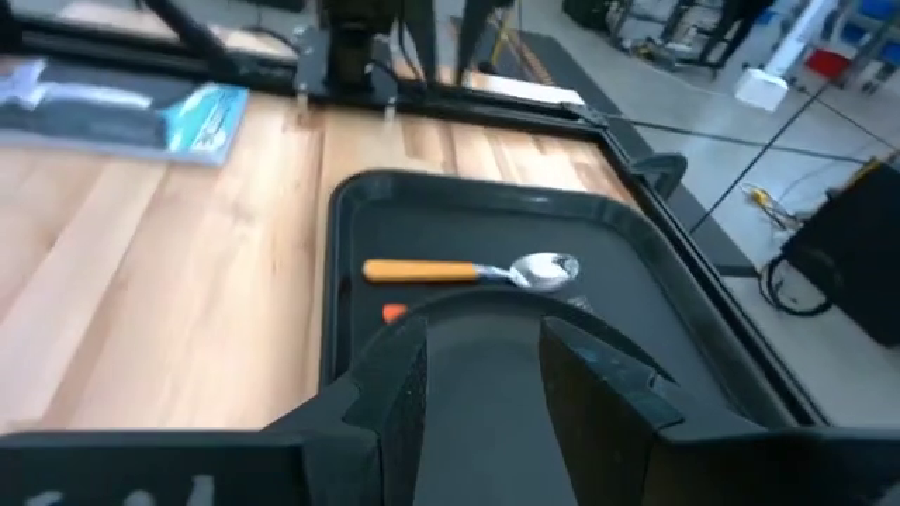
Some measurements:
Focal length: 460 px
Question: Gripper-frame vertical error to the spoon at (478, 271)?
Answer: Move 10.2 centimeters down.

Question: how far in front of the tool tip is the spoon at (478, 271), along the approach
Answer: Something like 28.1 centimeters.

